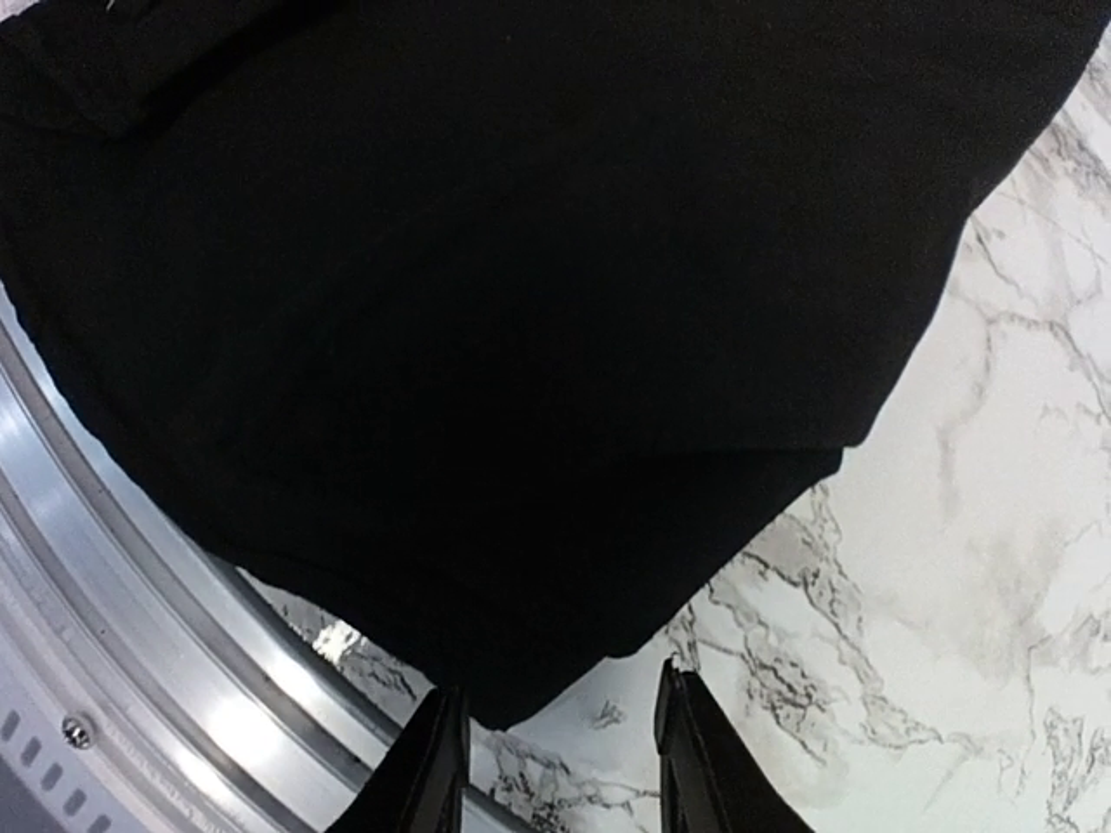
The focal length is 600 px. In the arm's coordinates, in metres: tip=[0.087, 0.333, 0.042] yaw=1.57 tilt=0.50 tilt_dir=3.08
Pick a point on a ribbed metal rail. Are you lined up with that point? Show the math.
Ribbed metal rail: at (157, 592)
Going straight down, the gripper lands at: (542, 660)
Gap right in the picture ≈ -0.096 m
Gap up in the picture ≈ 0.010 m
Picture right, in the arm's axes = (cos(yaw), sin(yaw)) = (cos(1.57), sin(1.57)) = (0.001, 1.000)
Picture up, in the arm's axes = (-sin(yaw), cos(yaw)) = (-1.000, 0.001)
Move = gap right × picture right + gap up × picture up = -0.096 × (0.001, 1.000) + 0.010 × (-1.000, 0.001) = (-0.010, -0.096) m
Goal = tip + move = (0.087, 0.333) + (-0.010, -0.096) = (0.077, 0.237) m
Distance to move = √((-0.010)² + (-0.096)²) = 0.097 m
Lined up (within 0.02 m)? 0.097 ≥ 0.02, so no
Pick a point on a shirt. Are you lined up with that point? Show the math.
Shirt: at (523, 314)
Going straight down, the gripper lands at: (542, 660)
Gap right in the picture ≈ -0.003 m
Gap up in the picture ≈ 0.073 m
Picture right, in the arm's axes = (cos(yaw), sin(yaw)) = (cos(1.57), sin(1.57)) = (0.001, 1.000)
Picture up, in the arm's axes = (-sin(yaw), cos(yaw)) = (-1.000, 0.001)
Move = gap right × picture right + gap up × picture up = -0.003 × (0.001, 1.000) + 0.073 × (-1.000, 0.001) = (-0.073, -0.003) m
Goal = tip + move = (0.087, 0.333) + (-0.073, -0.003) = (0.014, 0.330) m
Distance to move = √((-0.073)² + (-0.003)²) = 0.073 m
Lined up (within 0.02 m)? 0.073 ≥ 0.02, so no
